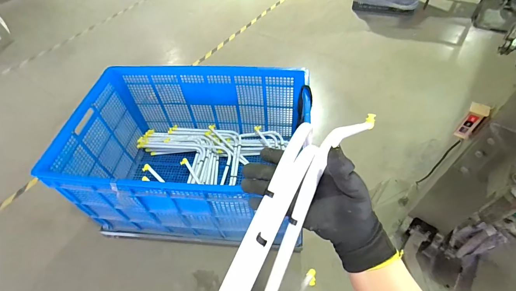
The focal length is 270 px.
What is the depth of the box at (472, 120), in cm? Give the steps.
Edges: (482, 104), (462, 138)
Physical span ≈ 12.6 cm
Apparent span = √((482 - 462)² + (138 - 104)²) = 39 px
Distance from the camera = focal length × physical span / apparent span = 270 × 12.6 / 39 = 87.2 cm
